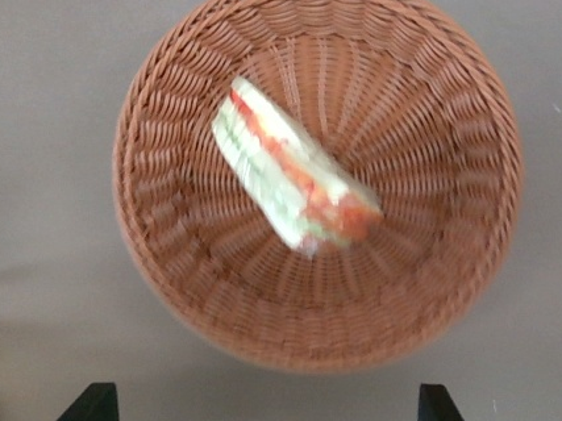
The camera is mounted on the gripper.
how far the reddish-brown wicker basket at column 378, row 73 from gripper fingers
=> Around 280 mm, I'd say.
